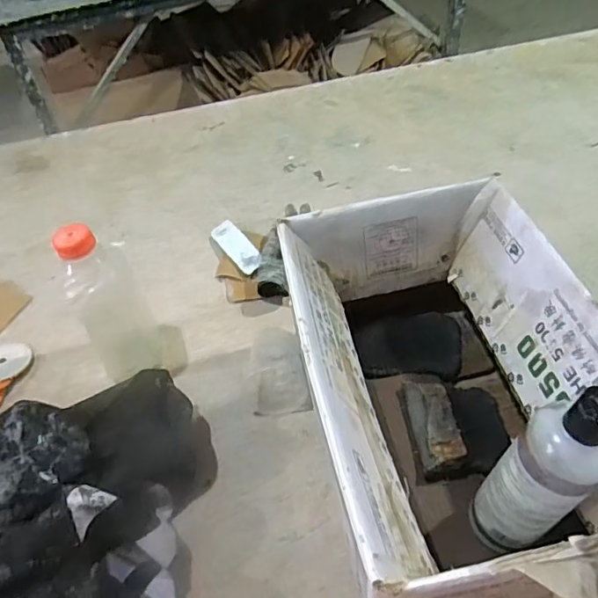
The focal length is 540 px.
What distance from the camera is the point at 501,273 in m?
0.560

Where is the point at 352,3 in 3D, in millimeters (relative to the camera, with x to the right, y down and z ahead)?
(217, -1207, 2203)

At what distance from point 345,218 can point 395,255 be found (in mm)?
82

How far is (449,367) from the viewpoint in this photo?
0.635 meters

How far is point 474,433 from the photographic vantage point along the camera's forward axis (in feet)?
1.890

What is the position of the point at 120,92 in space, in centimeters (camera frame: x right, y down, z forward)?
(-66.4, -76.9, 201.5)

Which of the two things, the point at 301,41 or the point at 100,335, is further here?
the point at 301,41

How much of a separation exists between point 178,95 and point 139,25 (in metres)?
0.341

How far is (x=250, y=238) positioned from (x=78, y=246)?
312 millimetres

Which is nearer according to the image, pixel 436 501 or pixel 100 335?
pixel 436 501

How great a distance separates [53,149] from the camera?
1075 millimetres

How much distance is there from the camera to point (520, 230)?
53.6 cm

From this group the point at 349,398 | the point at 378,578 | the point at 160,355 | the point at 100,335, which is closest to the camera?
the point at 378,578

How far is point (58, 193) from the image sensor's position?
38.29 inches

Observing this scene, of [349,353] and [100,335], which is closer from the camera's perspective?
[349,353]

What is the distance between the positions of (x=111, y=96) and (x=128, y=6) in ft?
1.163

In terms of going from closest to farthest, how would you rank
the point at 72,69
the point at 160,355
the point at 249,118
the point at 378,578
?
the point at 378,578 → the point at 160,355 → the point at 249,118 → the point at 72,69

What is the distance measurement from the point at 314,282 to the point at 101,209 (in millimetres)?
530

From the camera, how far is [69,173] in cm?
100.4

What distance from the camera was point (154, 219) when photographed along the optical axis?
2.988 ft

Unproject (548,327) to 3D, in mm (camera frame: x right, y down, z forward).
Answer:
(230, 26, 498)

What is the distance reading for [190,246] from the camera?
2.836ft

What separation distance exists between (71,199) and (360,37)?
1609 millimetres
